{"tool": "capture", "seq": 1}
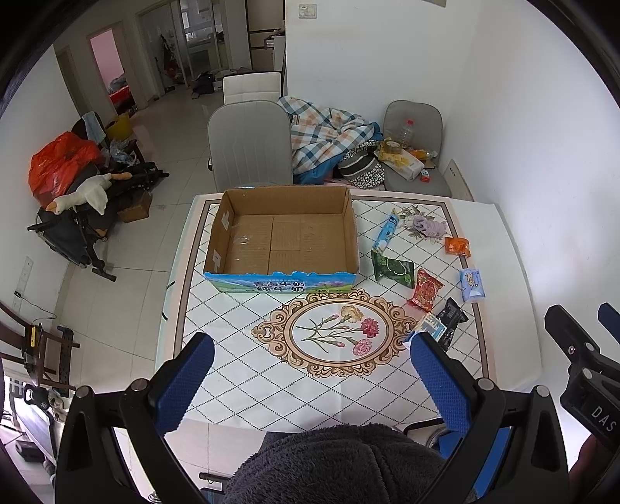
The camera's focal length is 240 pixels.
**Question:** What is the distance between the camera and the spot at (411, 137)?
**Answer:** 46.1in

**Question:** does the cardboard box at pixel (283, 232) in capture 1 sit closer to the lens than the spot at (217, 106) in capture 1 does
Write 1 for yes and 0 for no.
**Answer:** 1

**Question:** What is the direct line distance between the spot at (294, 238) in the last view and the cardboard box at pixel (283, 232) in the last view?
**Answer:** 1.5in

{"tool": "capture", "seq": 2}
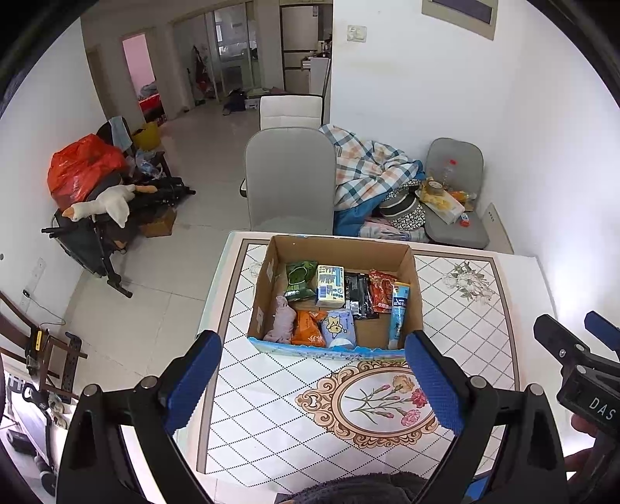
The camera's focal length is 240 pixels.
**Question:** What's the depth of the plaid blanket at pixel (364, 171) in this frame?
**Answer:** 43.0in

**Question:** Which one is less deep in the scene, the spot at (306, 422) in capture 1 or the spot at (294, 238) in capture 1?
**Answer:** The spot at (306, 422) in capture 1

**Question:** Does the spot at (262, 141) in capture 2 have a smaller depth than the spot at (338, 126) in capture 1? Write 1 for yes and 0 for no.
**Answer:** 1

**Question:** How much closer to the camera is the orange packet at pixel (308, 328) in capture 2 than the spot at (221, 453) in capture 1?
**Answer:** 15.6in

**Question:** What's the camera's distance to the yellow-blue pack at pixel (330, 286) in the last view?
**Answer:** 21.2in

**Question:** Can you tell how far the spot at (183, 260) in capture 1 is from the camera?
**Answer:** 24.1in

